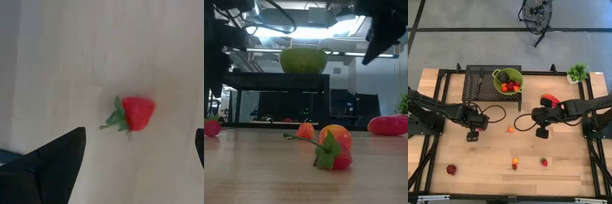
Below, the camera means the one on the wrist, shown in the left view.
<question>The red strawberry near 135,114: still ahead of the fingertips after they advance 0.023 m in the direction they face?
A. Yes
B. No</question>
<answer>A.</answer>
